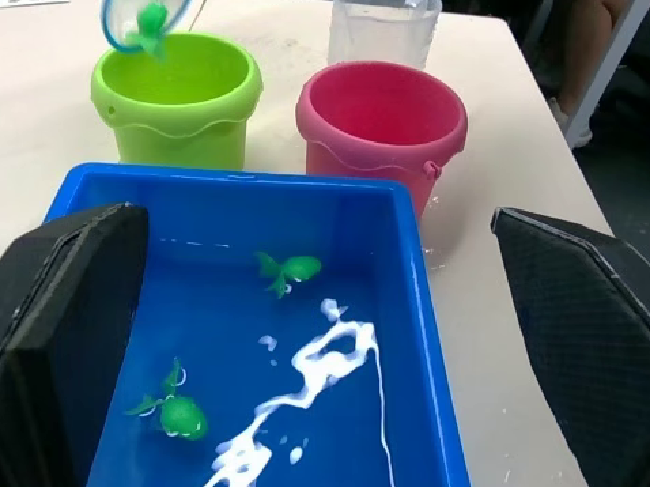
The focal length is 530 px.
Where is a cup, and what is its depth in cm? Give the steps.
Position in the image: (370, 33)
Opposite edges: (332, 19), (434, 27)
Apparent span = √((434 − 332)² + (27 − 19)²) = 102 px
Physical span ≈ 7.9 cm
Distance = focal length × physical span ÷ apparent span = 530 × 7.9 ÷ 102 = 41.0 cm
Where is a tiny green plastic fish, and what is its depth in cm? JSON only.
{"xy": [298, 268], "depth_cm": 31.6}
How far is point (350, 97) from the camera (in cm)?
38.7
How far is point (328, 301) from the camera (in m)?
0.308
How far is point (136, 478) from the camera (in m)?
0.238
